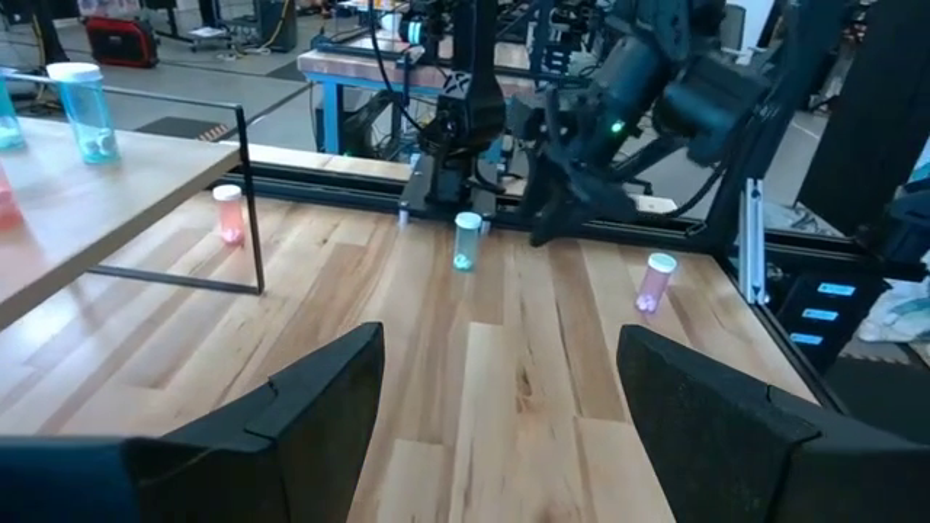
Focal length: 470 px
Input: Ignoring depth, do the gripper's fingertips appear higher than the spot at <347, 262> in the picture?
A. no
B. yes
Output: A
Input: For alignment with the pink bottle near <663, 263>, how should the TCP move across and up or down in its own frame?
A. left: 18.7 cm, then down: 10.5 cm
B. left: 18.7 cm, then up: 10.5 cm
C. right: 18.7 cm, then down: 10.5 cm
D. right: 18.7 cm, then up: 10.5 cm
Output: C
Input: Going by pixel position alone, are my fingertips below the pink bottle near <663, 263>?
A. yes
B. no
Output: A
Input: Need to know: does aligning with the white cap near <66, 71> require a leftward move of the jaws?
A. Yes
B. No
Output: A
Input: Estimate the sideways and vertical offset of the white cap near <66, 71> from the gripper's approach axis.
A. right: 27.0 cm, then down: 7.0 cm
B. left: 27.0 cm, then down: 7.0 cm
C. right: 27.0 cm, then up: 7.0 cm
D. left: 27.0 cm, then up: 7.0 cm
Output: D
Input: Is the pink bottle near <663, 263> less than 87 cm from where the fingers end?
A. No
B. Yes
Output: B
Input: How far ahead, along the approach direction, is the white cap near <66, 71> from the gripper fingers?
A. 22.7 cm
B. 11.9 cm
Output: A
